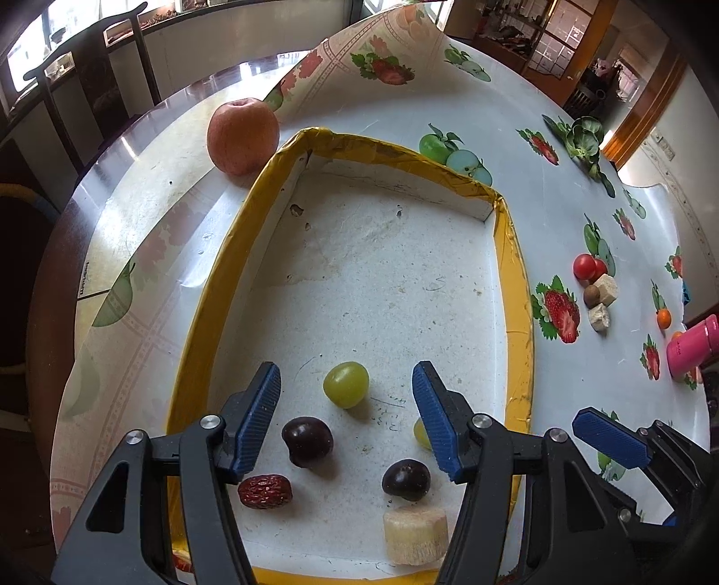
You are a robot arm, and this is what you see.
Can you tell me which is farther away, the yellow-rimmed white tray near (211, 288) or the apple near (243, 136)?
apple
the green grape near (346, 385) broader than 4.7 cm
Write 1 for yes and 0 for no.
0
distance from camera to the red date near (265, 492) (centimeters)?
11.2
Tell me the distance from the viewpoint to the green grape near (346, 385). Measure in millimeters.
143
